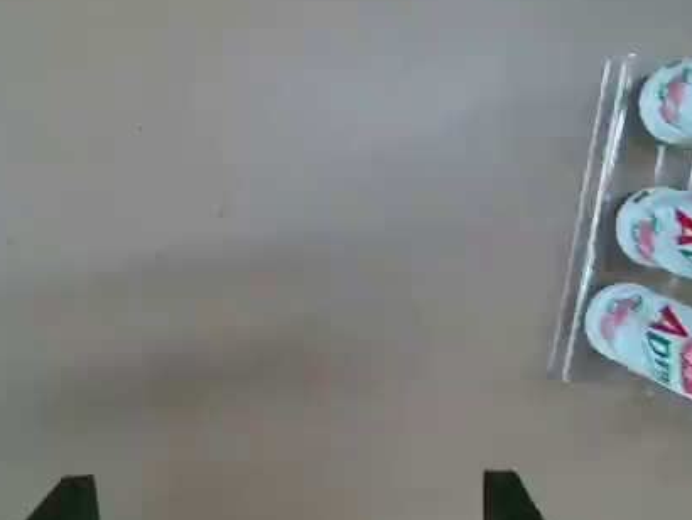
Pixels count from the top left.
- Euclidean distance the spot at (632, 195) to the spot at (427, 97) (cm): 20.1
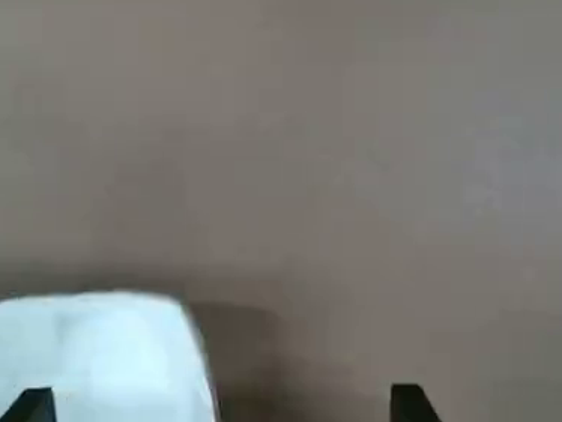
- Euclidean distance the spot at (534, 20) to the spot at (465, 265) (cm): 9.1
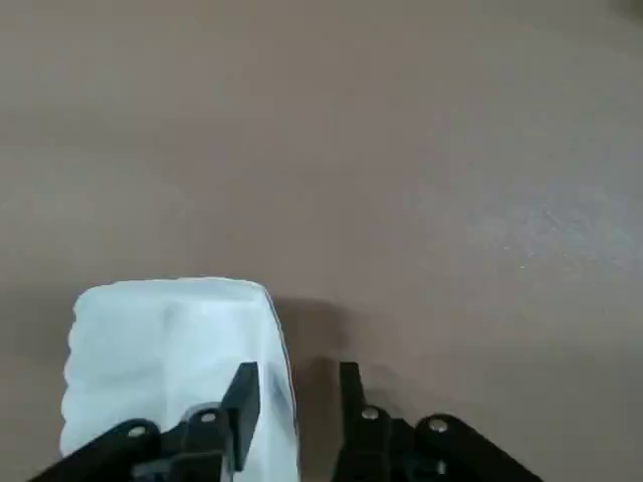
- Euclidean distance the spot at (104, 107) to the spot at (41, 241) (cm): 7.7
